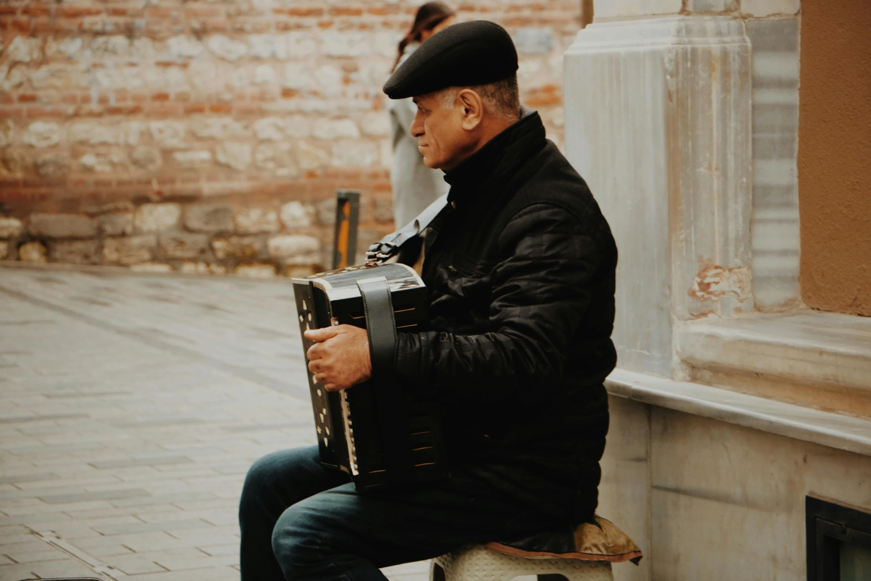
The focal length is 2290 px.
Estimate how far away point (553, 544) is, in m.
5.08
